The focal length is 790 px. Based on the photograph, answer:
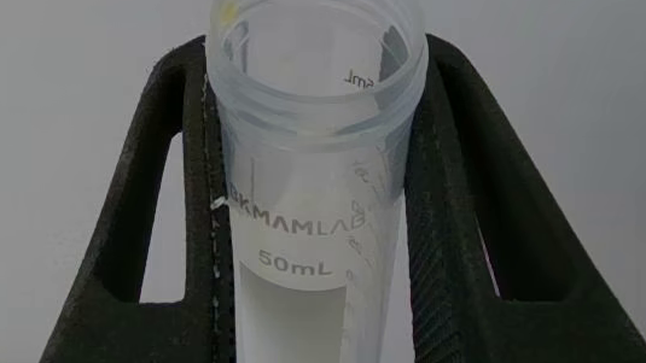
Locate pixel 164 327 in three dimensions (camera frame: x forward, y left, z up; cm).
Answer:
(11.1, 2.2, -2.0)

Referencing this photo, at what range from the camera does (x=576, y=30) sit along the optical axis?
0.347 metres

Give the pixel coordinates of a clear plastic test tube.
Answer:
[312, 193]

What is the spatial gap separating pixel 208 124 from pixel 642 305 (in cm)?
37.3

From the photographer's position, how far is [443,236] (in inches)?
5.11

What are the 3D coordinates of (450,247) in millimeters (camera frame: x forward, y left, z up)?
(126, -19, -10)

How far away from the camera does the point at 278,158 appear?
0.151 meters

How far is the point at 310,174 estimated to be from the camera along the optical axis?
15.3 cm

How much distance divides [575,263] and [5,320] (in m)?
0.430

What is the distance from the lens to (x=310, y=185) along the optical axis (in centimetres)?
15.5

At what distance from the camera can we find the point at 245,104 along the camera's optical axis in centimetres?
14.5

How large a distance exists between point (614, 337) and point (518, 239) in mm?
27

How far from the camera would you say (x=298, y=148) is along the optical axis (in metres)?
0.148

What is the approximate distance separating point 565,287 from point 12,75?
0.308 meters

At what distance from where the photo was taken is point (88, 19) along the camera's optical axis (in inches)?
13.42
